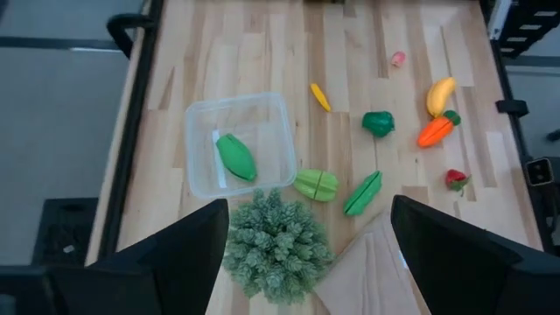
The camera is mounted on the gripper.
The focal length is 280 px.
A hand reaching in from which edge of the photo is more likely to knock the red strawberry at (456, 178), left or right? Answer in JSON. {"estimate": "right"}
Which horizontal direction in the camera image points from the red strawberry at (456, 178) toward the green pod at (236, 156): left or right? Answer in JSON. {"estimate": "left"}
